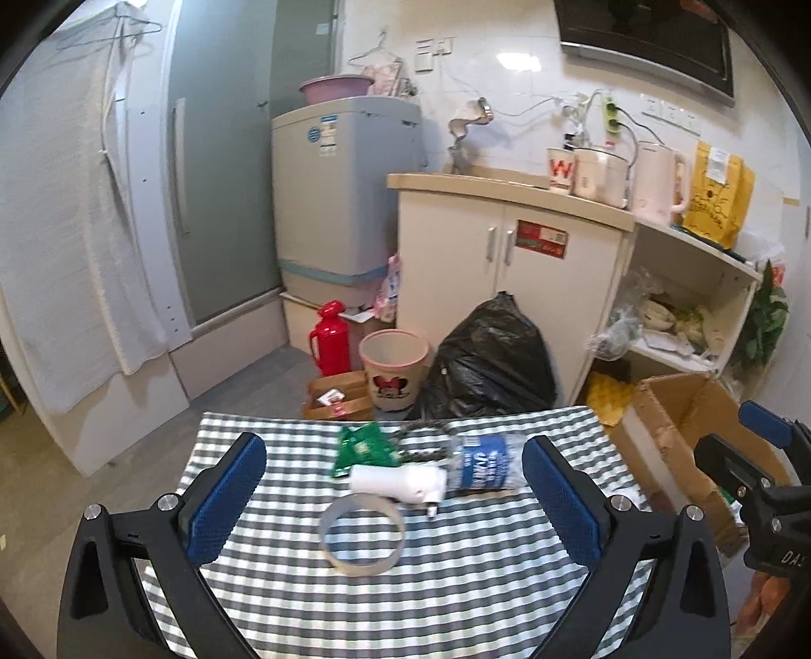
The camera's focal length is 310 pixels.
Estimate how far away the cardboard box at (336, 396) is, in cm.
86.0
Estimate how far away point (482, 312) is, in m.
0.850
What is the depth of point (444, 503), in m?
0.305
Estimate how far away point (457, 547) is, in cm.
25.6
